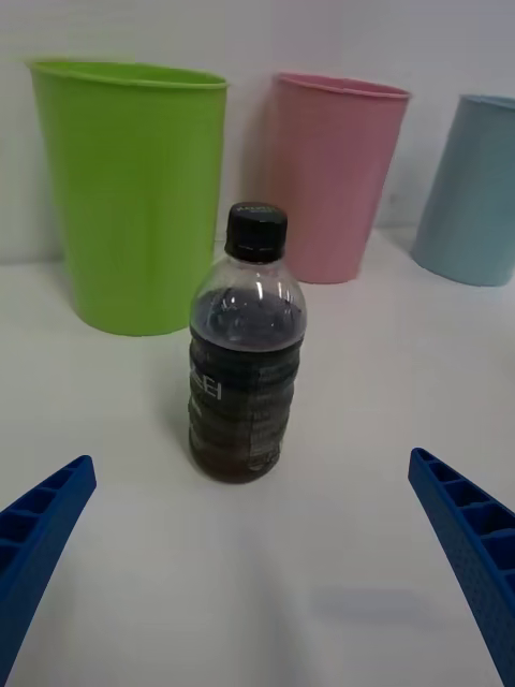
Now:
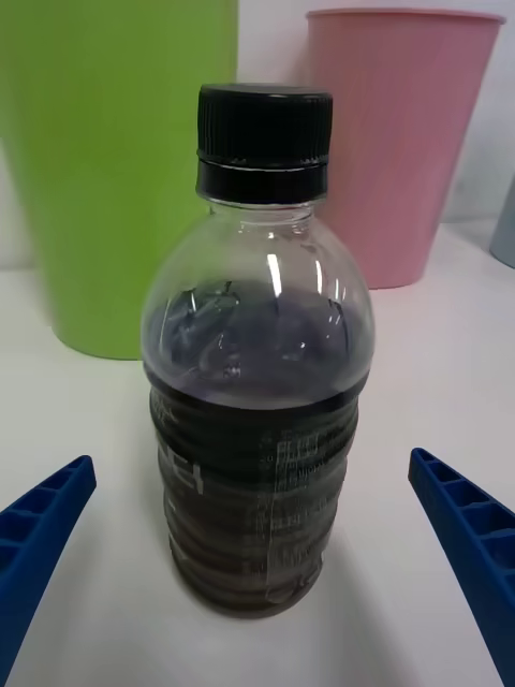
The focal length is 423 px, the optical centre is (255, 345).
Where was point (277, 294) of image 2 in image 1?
[260, 298]
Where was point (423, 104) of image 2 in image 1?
[355, 152]
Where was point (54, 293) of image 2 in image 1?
[85, 285]
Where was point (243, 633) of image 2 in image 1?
[235, 487]
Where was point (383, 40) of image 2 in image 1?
[327, 107]
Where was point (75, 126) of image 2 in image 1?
[118, 175]
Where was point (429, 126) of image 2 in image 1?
[360, 167]
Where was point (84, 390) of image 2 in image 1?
[110, 356]
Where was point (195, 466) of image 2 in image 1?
[218, 383]
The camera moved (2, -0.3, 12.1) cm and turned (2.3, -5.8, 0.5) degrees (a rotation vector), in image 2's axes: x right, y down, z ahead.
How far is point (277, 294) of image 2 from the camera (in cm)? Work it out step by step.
Match in image 1: (260, 298)
Lens distortion: small
Without the rotation = (260, 298) rotated by (-2.3, 5.8, -0.5) degrees = (303, 315)
Disparity in x = 303 − 277 = 26 px
Pixels from centre = 303 − 255 = 48 px
Depth = (focal length × move right − pixels from centre × move ahead) ÷ disparity = (423 × 2 − 48 × 12.1) ÷ 26 = (846 − 580.8) ÷ 26 = 265.2 ÷ 26 = 10.2 cm
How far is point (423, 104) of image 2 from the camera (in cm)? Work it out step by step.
Match in image 1: (355, 152)
Lens distortion: small
Without the rotation = (355, 152) rotated by (-2.3, 5.8, -0.5) degrees = (398, 166)
Disparity in y = 166 − 104 = 62 px
Pixels from centre = 166 − 345 = -179 px
Depth = (focal length × move down − pixels from centre × move ahead) ÷ disparity = (423 × (-0.3) − (-179) × 12.1) ÷ 62 = (-126.9 − (-2165.9)) ÷ 62 = 2039 ÷ 62 = 32.9 cm
